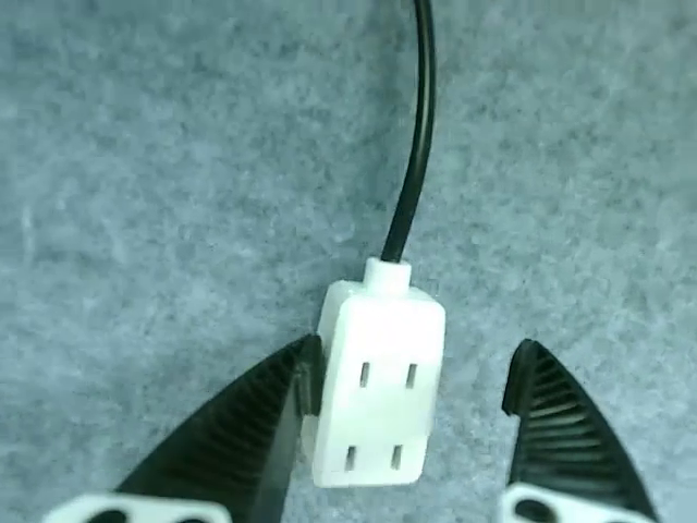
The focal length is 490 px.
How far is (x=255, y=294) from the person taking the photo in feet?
0.43

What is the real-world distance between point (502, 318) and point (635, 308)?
0.04 meters

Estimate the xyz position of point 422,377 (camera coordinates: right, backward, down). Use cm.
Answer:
(1.4, -11.3, 2.7)

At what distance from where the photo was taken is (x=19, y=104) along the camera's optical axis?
119 millimetres

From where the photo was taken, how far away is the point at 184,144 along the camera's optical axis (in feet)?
0.41

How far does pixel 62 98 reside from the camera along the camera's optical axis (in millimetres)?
120

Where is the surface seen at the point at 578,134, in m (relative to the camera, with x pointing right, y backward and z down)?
(0.060, -0.136, -0.035)

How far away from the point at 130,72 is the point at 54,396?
8.6 cm

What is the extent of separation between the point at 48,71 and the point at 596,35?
5.52 inches

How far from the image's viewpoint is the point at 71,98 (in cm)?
12.0

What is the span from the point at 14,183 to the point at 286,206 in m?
0.07

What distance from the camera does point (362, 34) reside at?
12.6cm

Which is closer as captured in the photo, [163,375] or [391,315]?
[391,315]

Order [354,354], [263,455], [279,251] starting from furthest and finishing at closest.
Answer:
[279,251], [354,354], [263,455]

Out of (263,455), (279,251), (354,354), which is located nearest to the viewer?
(263,455)

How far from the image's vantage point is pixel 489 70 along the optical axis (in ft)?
0.43

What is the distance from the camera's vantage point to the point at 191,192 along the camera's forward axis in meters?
0.13

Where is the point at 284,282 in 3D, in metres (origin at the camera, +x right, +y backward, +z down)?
(-0.021, -0.133, 0.006)

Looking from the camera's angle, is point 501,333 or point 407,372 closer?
point 407,372

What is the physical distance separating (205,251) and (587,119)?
109 mm

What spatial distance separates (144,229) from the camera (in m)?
0.13

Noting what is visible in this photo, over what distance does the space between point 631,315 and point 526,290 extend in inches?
1.33

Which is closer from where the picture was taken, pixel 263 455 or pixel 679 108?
pixel 263 455
